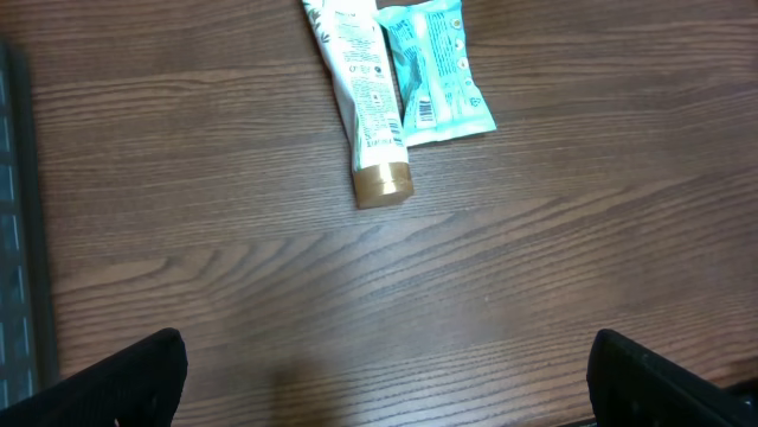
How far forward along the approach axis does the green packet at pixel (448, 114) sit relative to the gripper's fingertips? roughly 10.8 inches
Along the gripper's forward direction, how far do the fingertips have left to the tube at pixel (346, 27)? roughly 11.7 inches
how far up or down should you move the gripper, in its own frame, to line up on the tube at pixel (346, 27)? 2.8 inches up
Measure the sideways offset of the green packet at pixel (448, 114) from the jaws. 2.4 inches right
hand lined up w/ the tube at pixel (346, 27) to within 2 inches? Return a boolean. false
